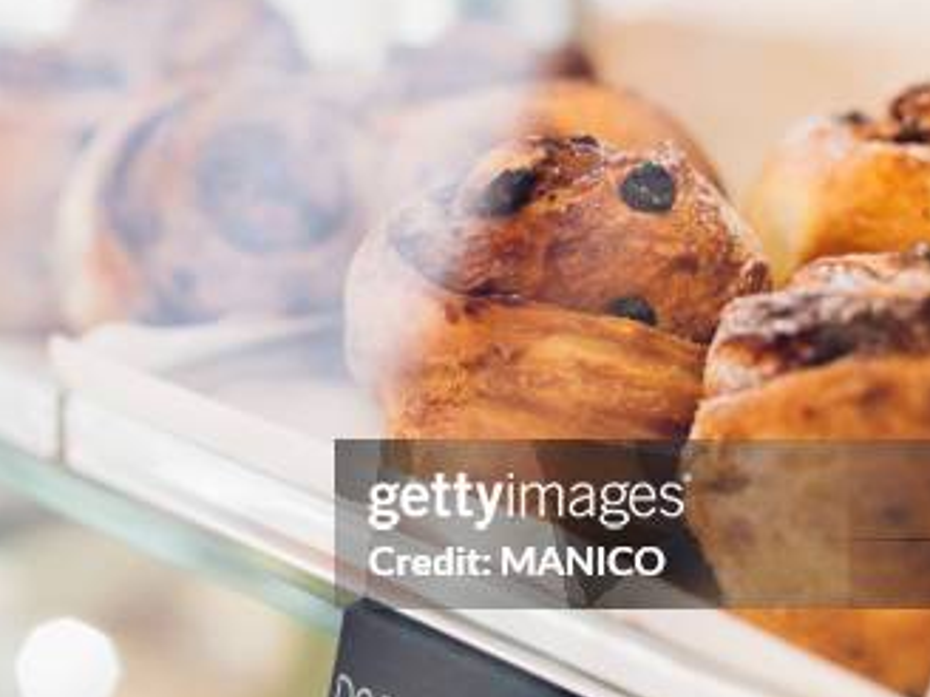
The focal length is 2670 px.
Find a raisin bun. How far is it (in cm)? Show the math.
Location: (548, 296)
Edges: (347, 347), (755, 245)
Apparent size = √((755 − 347)² + (347 − 245)²) = 421 px
True size ≈ 9.6 cm
Distance from the camera = focal length × true size / apparent size = 2670 × 9.6 / 421 = 60.9 cm
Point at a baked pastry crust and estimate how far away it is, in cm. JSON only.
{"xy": [869, 400], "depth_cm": 55.5}
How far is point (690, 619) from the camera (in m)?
0.579
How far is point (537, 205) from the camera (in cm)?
61.0
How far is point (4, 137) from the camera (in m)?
0.866
